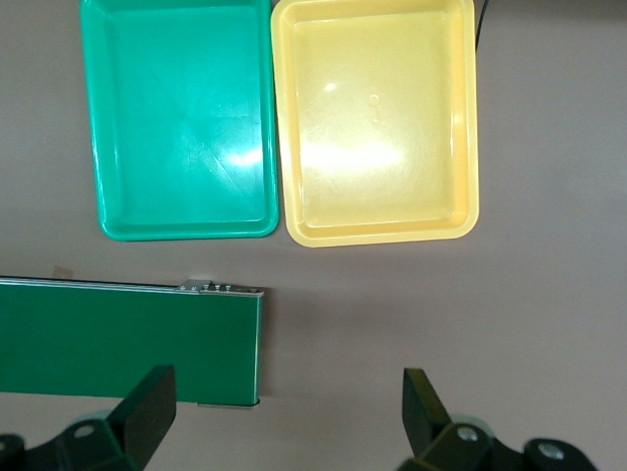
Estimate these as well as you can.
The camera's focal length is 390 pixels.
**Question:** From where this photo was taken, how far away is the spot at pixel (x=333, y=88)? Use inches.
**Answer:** I'd say 21.3 in.

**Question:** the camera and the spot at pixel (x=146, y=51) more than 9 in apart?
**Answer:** Yes

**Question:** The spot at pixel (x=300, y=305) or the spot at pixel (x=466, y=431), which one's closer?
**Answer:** The spot at pixel (x=466, y=431) is closer.

